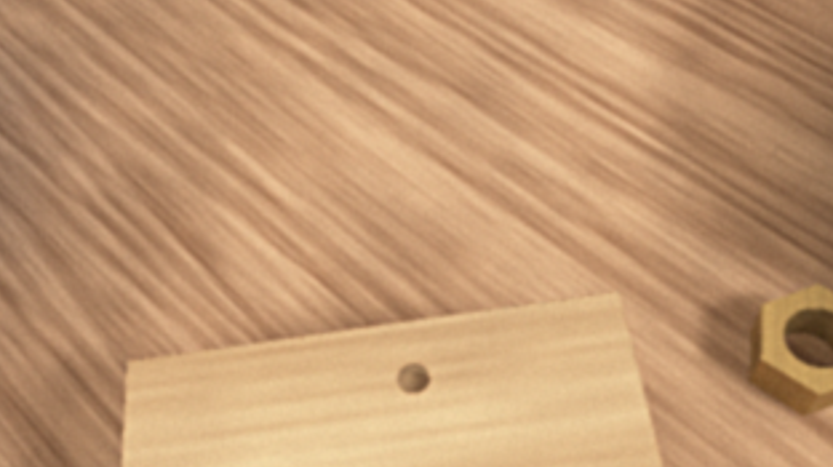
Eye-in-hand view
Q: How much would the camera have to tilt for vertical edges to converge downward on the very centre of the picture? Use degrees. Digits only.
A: 34
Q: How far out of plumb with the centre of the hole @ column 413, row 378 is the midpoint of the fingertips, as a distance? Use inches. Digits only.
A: 3
